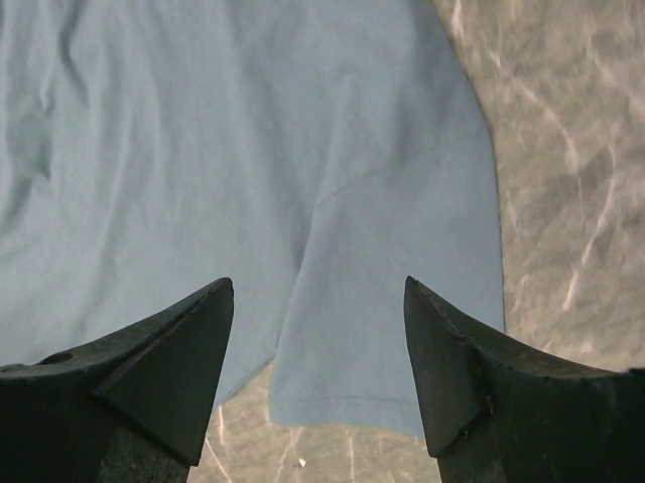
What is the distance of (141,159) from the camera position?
0.340m

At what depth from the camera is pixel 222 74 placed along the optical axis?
29.7 centimetres

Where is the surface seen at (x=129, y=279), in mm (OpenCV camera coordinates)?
(-188, 37, 368)

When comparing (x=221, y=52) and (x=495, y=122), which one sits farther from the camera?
(x=221, y=52)

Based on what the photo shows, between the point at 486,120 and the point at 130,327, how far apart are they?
219 mm

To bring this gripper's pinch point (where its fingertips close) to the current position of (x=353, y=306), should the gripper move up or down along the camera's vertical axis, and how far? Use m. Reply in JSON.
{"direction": "down", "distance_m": 0.030}

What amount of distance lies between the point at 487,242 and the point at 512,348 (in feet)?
0.578

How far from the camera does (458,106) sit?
240 millimetres

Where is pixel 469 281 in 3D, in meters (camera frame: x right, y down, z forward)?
(0.090, 0.027, 0.256)

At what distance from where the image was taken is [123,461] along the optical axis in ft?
0.245

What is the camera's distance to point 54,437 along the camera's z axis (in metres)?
0.058

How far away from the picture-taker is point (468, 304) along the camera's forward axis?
25.9 cm

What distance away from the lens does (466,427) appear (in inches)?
3.08

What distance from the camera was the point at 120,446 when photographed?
0.072 meters

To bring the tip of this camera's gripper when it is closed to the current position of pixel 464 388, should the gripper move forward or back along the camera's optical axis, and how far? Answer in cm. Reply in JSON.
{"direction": "back", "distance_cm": 7.0}

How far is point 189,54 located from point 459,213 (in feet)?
0.771

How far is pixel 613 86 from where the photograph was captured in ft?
0.688

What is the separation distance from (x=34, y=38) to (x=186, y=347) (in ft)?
1.358

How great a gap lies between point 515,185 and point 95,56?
1.167ft

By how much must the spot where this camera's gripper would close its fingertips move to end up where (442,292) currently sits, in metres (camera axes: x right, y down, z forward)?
(0.080, 0.017, 0.114)

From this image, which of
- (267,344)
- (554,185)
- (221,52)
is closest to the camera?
(554,185)

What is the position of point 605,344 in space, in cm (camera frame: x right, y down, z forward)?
(16.3, 6.2, 23.3)

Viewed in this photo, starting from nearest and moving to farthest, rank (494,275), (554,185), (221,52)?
(554,185), (494,275), (221,52)

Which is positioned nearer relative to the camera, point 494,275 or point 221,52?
point 494,275

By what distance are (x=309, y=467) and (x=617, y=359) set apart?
0.803 feet

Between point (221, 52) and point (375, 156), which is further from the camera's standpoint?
point (221, 52)

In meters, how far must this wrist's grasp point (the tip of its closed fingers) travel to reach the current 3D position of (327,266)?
0.142
